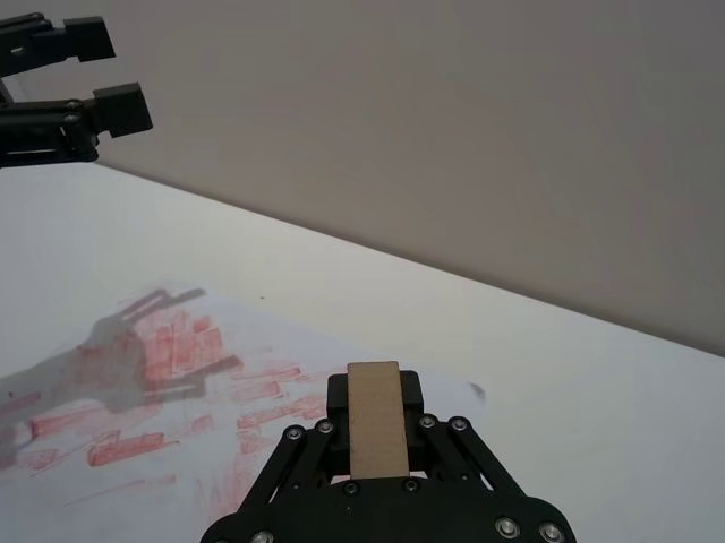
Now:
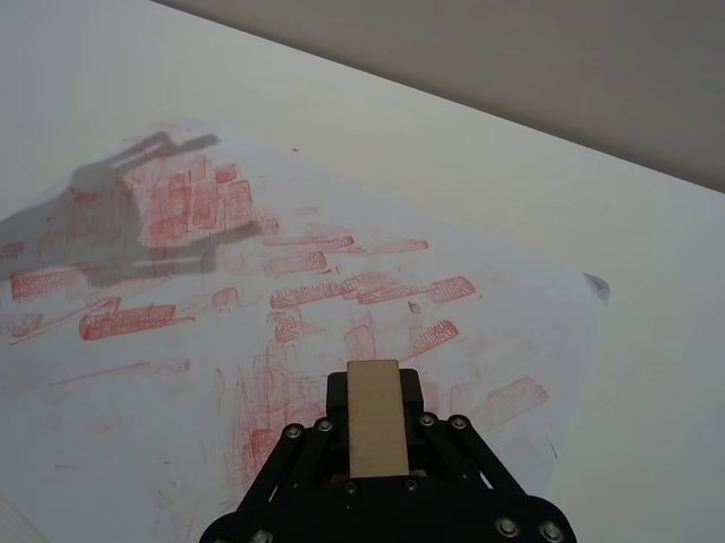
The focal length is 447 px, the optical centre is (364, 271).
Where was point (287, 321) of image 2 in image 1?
[250, 438]
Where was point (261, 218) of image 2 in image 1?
[229, 358]
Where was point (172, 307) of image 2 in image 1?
[161, 434]
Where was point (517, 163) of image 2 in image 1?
[424, 300]
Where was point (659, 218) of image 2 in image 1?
[528, 334]
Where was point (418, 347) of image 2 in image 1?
hidden
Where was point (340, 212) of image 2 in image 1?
[290, 349]
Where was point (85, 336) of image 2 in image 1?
[92, 463]
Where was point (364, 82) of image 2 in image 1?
[308, 242]
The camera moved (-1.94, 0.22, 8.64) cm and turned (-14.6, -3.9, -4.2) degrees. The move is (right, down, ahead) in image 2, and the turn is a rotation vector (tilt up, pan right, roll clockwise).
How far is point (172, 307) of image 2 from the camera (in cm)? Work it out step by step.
Match in image 1: (161, 434)
Lens distortion: small
Without the rotation = (161, 434) rotated by (14.6, 3.9, 4.2) degrees = (200, 298)
Disparity in x = 200 - 172 = 28 px
Pixels from centre = 200 - 364 = -164 px
Depth = (focal length * move right - pixels from centre * move ahead) / disparity = (447 * (-1.94) - (-164) * 8.64) / 28 = (-867.18 - (-1416.96)) / 28 = 549.78 / 28 = 19.6 cm
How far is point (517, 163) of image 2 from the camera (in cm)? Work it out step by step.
Match in image 1: (424, 300)
Lens distortion: small
Without the rotation = (424, 300) rotated by (14.6, 3.9, 4.2) degrees = (458, 190)
Disparity in x = 458 - 517 = -59 px
Pixels from centre = 458 - 364 = 94 px
Depth = (focal length * move right - pixels from centre * move ahead) / disparity = (447 * (-1.94) - 94 * 8.64) / (-59) = (-867.18 - 812.16) / (-59) = -1679.34 / (-59) = 28.5 cm
